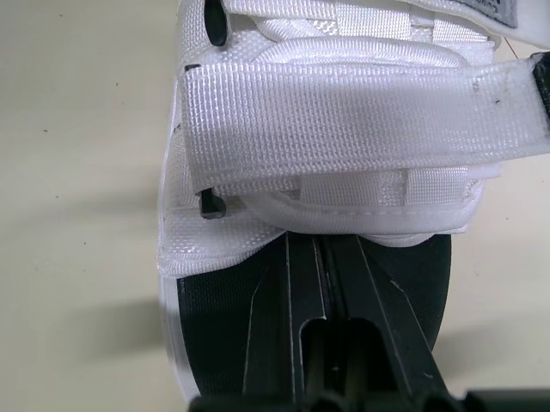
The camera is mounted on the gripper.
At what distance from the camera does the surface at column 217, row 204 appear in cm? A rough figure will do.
8 cm.
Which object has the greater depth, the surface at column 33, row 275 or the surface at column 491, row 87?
The surface at column 33, row 275.
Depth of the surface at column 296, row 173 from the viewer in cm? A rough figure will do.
7 cm.
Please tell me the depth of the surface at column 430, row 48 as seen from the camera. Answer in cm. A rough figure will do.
8 cm.
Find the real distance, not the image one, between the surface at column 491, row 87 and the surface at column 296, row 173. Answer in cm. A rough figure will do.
5 cm.
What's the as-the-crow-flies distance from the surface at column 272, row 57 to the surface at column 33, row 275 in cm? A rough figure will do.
10 cm.
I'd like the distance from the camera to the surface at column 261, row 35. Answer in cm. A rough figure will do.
8 cm.
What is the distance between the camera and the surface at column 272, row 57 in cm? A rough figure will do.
8 cm.
